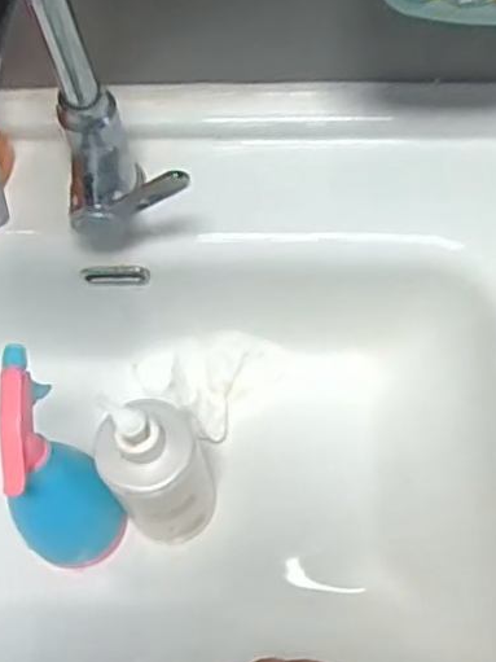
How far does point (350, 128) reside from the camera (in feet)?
2.057

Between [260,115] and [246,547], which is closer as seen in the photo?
[260,115]

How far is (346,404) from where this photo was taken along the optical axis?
0.647 meters

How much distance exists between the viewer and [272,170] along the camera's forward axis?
64.6 centimetres

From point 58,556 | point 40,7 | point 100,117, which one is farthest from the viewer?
point 58,556

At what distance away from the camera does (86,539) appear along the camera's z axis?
58.4 centimetres

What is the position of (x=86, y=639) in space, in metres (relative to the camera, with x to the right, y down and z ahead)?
(-0.148, 0.281, 0.673)

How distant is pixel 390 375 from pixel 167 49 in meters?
0.320

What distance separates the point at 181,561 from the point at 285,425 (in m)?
0.163

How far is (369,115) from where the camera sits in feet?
2.032

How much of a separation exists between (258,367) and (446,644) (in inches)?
11.03

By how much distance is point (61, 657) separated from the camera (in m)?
0.663

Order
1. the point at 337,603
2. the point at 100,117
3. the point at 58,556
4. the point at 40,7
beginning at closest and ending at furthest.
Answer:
the point at 40,7, the point at 100,117, the point at 58,556, the point at 337,603

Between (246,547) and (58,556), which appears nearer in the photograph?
(58,556)

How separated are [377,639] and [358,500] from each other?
117 mm

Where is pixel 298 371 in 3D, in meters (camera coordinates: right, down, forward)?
(0.045, 0.036, 0.670)

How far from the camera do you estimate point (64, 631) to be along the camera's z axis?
2.186 ft

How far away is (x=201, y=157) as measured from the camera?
63.0 centimetres

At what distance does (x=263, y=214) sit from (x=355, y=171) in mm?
85

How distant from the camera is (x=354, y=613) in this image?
640mm

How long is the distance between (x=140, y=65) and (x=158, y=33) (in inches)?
1.24

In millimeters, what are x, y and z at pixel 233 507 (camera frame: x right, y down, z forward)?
(-13, 164, 696)

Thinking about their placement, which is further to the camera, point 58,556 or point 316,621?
point 316,621
